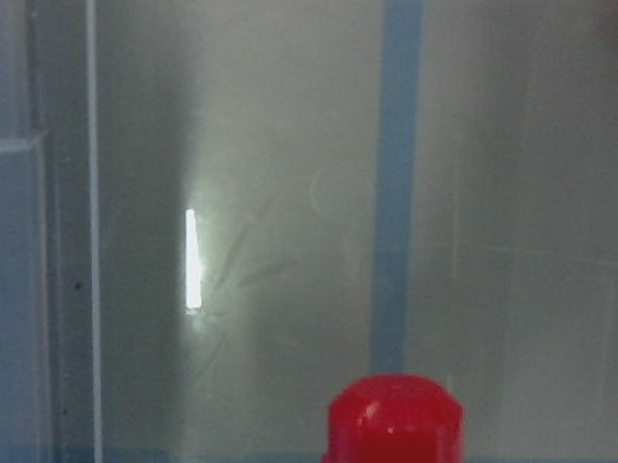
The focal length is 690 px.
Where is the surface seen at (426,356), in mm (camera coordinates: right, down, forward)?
(33, 35, 191)

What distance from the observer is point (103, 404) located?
19.5 centimetres

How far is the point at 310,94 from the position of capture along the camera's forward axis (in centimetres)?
18.3

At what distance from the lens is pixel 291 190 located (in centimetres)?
18.6

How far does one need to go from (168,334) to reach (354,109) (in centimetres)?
8.0

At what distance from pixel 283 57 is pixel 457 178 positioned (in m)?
0.06

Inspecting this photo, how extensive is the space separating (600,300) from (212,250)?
0.11 metres

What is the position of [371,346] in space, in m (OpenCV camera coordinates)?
(0.018, 0.032, 0.191)

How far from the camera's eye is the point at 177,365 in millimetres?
193

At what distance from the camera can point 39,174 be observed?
0.608 ft

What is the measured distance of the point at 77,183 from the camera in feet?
0.61

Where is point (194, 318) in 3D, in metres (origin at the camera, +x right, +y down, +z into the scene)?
(-0.032, 0.024, 0.191)

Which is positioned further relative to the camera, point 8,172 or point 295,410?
point 295,410

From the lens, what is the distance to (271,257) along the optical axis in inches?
7.43

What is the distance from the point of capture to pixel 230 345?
192 millimetres

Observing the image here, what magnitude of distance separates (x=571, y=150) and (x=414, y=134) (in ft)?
0.14

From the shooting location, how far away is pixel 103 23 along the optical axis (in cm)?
18.1

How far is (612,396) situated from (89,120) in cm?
16.3
